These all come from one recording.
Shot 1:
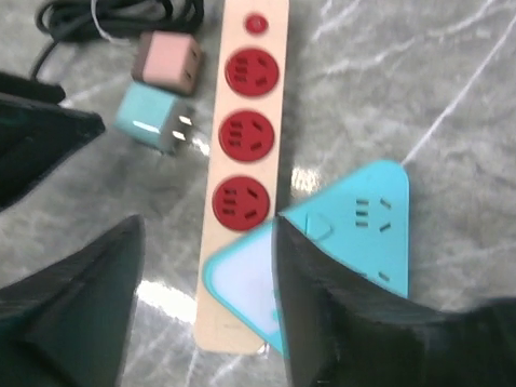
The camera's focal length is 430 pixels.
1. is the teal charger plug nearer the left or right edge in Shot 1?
left
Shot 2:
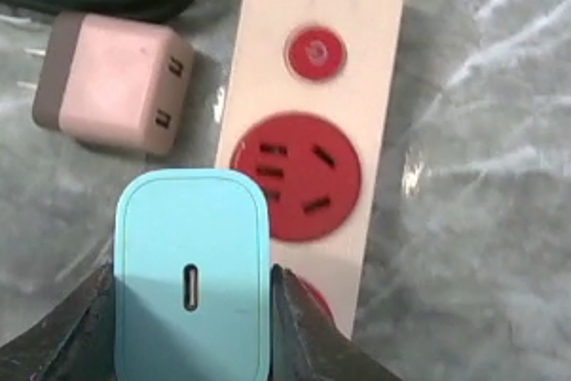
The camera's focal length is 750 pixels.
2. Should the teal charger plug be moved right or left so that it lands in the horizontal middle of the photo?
right
